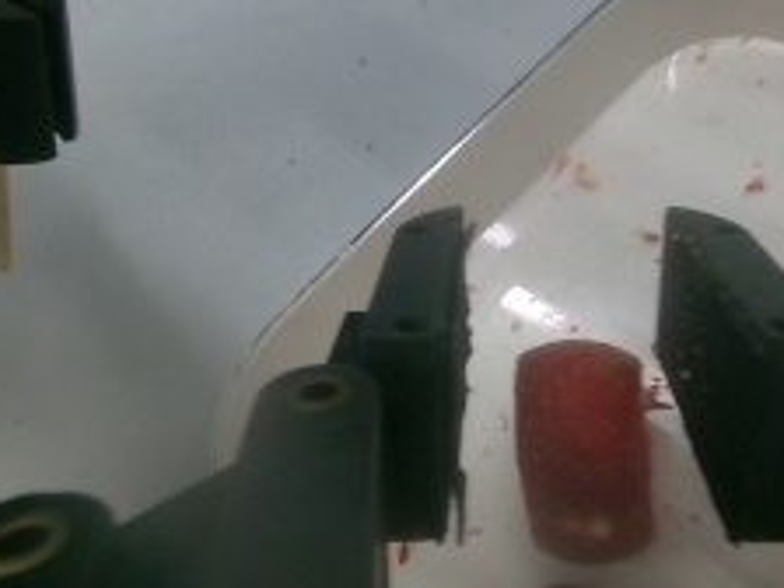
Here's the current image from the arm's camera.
Estimate the red fruit slice at <582, 411>'s real width, not how big it looks in the image. Use inches. Reply in plain English.
The red fruit slice at <582, 411> measures 0.7 in across.
